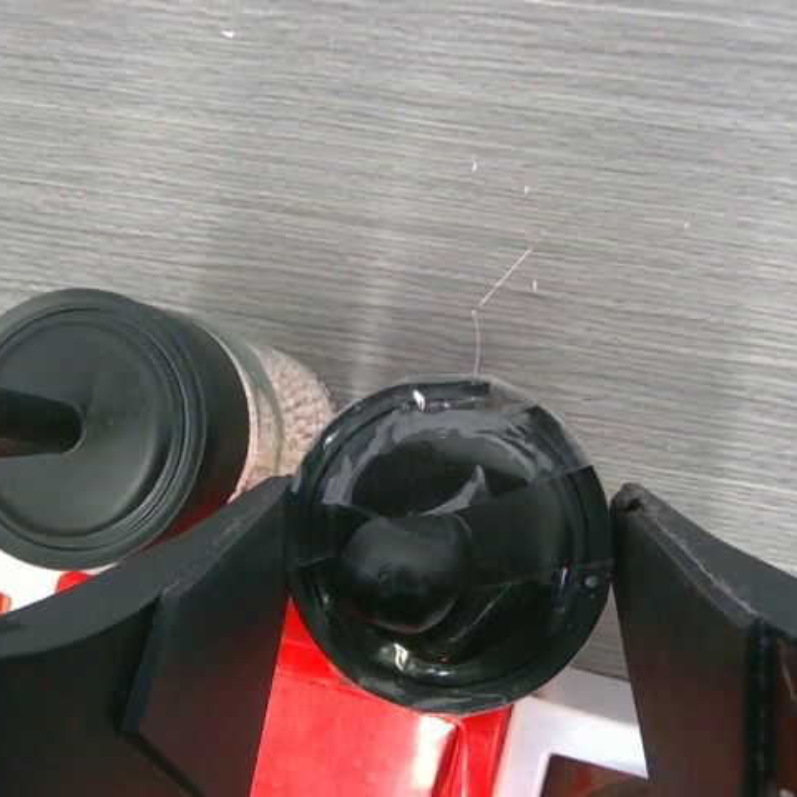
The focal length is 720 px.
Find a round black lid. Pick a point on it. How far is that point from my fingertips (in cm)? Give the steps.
Where the fingertips would meet: at (448, 494), depth: about 14.9 cm
Round black lid: at (449, 538), depth: about 12.7 cm
Forward = object depth - fingertip depth = 12.7 - 14.9 = -2.2 cm
Right of the fingertips: about 0.1 cm
Down from the fingertips: about 0.5 cm
Straight-line distance = sqrt(forward^2 + right^2 + down^2) = sqrt((-2.2)^2 + 0.1^2 + 0.5^2) = 2.3 cm
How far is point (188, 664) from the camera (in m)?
0.090
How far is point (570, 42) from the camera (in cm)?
26.1
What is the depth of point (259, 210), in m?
0.268
